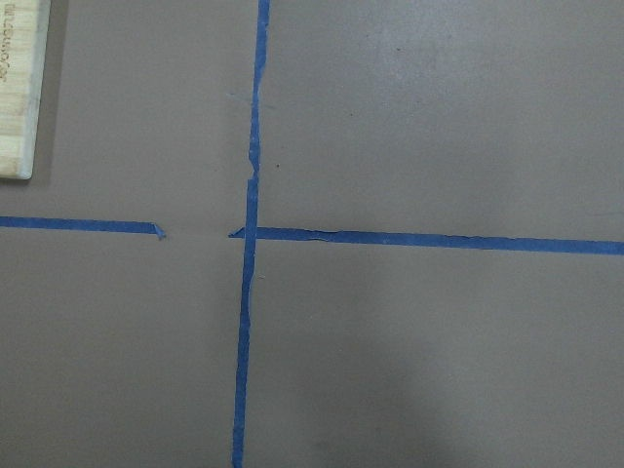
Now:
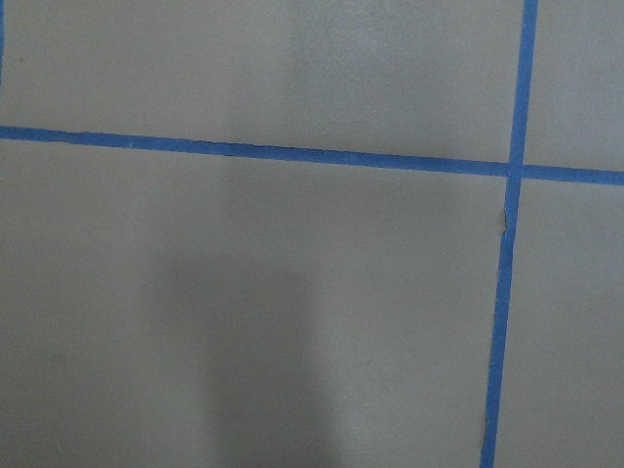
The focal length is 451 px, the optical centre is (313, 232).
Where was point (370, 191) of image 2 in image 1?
out of view
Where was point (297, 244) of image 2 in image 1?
[558, 332]
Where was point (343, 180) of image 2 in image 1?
[602, 269]
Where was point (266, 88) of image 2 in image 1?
[517, 182]
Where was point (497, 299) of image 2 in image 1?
out of view
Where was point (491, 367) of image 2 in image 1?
out of view
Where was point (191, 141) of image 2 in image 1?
[445, 236]
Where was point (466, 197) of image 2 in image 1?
out of view
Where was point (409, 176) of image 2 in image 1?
out of view
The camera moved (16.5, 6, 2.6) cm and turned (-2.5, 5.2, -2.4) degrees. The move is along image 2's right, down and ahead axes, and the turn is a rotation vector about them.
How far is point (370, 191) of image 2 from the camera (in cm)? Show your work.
Same point in image 1: out of view, so can't triangulate
Estimated depth: about 33.7 cm
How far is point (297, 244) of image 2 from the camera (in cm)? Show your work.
Same point in image 1: (558, 332)
Lens distortion: small
With the camera's turn undone = (558, 332) rotated by (2.5, -5.2, 2.4) degrees = (502, 317)
Parallax in x = 502 - 297 = 205 px
Pixels from centre = 502 - 313 = 189 px
Depth = (focal length * move right - pixels from centre * move ahead) / parallax = (451 * 16.5 - 189 * 2.6) / 205 = (7441.5 - 491.4) / 205 = 6950.1 / 205 = 33.9 cm
